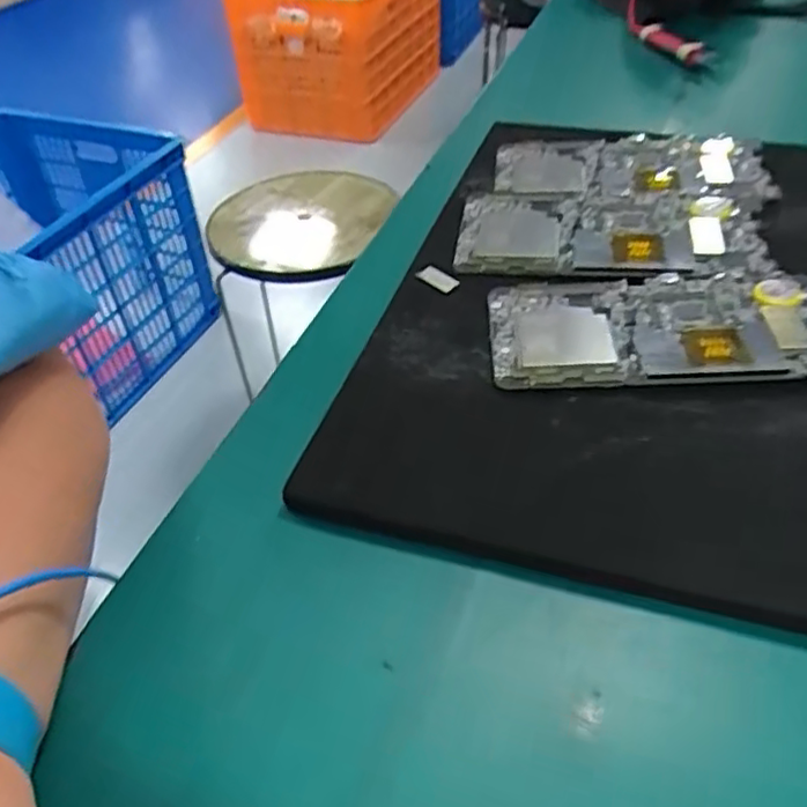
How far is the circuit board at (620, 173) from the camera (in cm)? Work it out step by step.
Endpoints: (495, 157), (772, 179)
Real size ≈ 16.7 cm
Size in pixels = √((772 − 495)² + (179 − 157)²) = 278 px
Focal length ≈ 720 px
Distance from the camera = focal length × real size / size in pixels = 720 × 16.7 / 278 = 43.3 cm
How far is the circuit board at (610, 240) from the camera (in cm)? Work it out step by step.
Endpoints: (456, 242), (765, 244)
Real size ≈ 16.4 cm
Size in pixels = √((765 − 456)² + (244 − 242)²) = 309 px
Distance from the camera = focal length × real size / size in pixels = 720 × 16.4 / 309 = 38.2 cm
